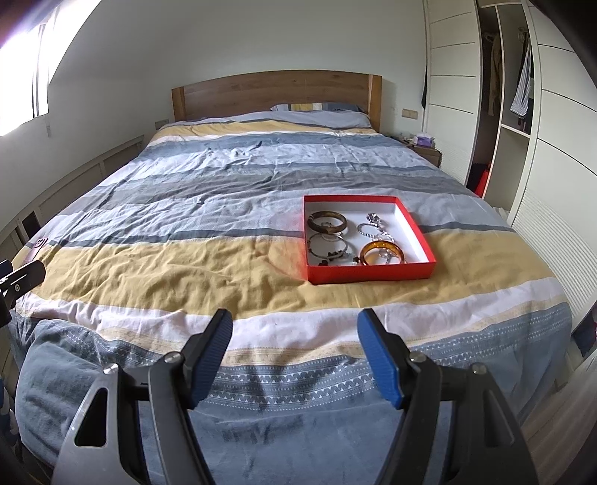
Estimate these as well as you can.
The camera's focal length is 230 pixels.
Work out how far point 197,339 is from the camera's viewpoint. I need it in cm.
~8.2 centimetres.
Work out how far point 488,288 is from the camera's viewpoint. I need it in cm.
~28.0 centimetres.
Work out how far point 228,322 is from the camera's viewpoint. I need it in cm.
~10.6 centimetres.
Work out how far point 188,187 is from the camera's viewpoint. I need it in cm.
~61.8 centimetres.
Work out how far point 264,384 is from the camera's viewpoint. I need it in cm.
~20.8 centimetres.
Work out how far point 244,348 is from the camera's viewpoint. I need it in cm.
~23.5 centimetres.
